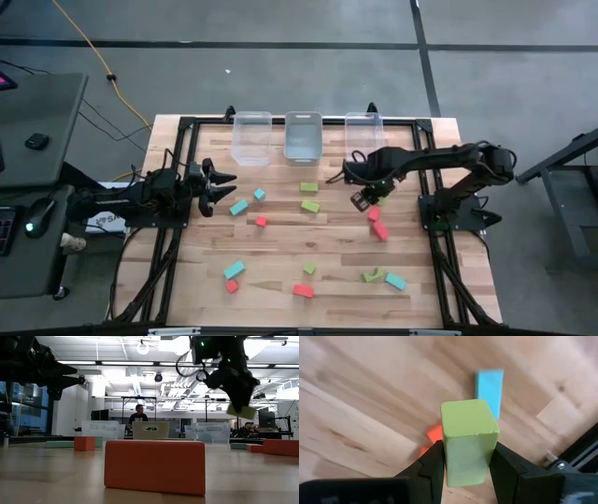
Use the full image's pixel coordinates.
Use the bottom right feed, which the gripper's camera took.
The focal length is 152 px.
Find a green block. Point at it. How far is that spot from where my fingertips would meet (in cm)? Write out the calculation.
Where the fingertips would meet: at (466, 446), depth ≈ 10.9 cm
Green block: at (469, 448), depth ≈ 8.4 cm
Ahead = object depth - fingertip depth = 8.4 - 10.9 = -2.5 cm
Right of the fingertips ≈ -0.1 cm
Down from the fingertips ≈ -0.3 cm
Straight-line distance = √(ahead² + right² + down²) = √((-2.5)² + (-0.1)² + (-0.3)²) = 2.5 cm
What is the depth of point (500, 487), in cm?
7.7
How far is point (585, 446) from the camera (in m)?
0.221
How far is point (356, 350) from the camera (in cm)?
17.1
